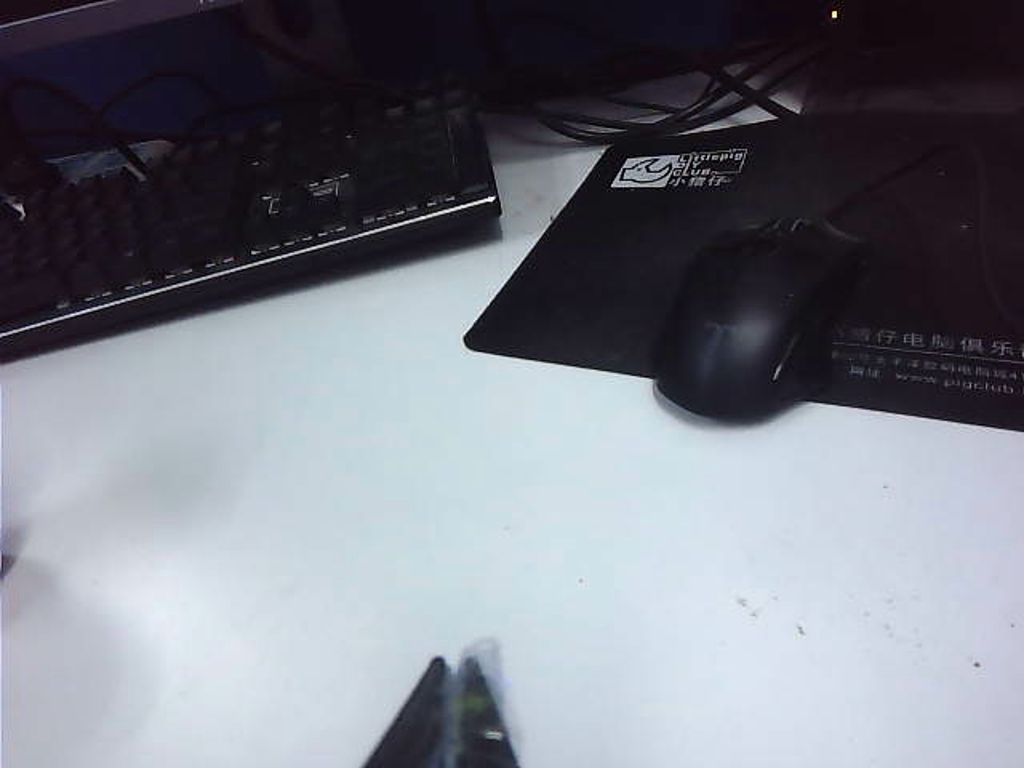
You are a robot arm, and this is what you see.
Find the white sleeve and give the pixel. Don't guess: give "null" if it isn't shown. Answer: null
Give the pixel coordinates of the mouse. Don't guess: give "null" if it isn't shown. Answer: (751, 340)
